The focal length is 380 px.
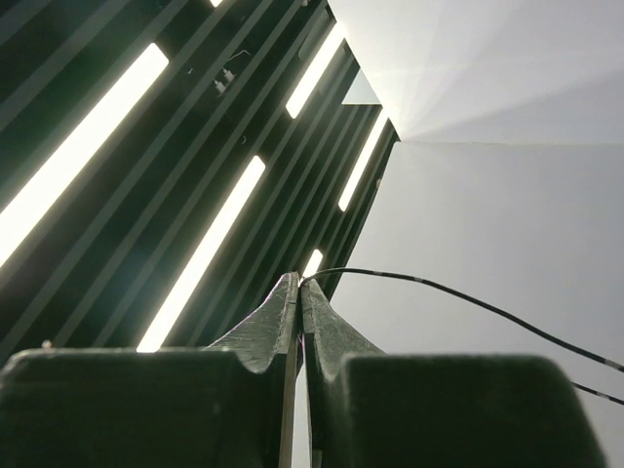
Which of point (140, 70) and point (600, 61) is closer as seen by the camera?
point (600, 61)

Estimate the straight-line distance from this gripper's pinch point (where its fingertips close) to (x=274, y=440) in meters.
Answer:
0.091

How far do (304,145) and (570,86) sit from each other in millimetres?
2059

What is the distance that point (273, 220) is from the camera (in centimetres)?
245.3

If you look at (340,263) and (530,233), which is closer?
(530,233)

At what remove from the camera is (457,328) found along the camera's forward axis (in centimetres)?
67.7

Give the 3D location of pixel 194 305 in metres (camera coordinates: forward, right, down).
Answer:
(2.023, -0.582, 0.360)

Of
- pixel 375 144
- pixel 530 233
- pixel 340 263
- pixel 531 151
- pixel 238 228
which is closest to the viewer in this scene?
pixel 530 233

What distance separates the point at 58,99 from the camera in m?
1.380

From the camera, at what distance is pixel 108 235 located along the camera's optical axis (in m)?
1.591

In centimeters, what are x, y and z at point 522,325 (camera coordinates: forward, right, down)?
(62.7, 36.0, 14.5)

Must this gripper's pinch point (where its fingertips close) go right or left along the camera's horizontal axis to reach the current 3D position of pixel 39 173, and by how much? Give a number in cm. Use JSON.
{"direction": "left", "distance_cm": 94.0}

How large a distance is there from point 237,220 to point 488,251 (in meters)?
1.642

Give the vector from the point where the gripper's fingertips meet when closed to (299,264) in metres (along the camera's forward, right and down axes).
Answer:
(2.584, -0.031, 0.175)

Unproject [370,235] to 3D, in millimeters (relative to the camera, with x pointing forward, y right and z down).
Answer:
(874, 152, -5)

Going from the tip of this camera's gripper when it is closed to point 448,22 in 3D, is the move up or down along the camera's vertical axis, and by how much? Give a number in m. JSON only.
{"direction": "up", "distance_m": 0.357}

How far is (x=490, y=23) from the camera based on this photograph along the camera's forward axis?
57.3 cm

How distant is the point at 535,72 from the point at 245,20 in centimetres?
181.5

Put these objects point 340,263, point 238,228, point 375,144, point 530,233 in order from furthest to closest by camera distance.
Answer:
1. point 375,144
2. point 340,263
3. point 238,228
4. point 530,233

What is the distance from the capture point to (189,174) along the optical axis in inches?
74.05

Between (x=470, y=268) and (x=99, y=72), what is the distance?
1.519m

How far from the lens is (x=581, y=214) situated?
68.2 centimetres

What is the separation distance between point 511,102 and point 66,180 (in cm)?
146.1

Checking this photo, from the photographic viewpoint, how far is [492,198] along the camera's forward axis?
0.782 meters

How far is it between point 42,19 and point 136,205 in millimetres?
738

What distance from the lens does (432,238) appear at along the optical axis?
797mm

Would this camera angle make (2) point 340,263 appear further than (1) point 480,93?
Yes
